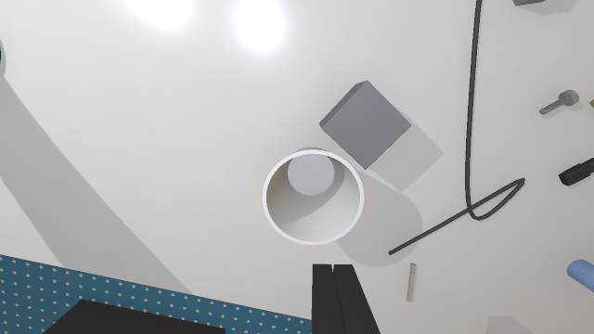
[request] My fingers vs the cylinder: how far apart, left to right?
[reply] right 11.3 in
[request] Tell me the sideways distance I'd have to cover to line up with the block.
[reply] right 1.5 in
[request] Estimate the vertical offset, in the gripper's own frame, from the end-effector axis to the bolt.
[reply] up 3.2 in
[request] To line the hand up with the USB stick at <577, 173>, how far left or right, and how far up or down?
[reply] right 10.2 in / up 0.4 in
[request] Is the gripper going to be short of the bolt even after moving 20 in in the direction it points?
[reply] nope
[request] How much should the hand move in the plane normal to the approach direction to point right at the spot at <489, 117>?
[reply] right 6.8 in / up 2.5 in
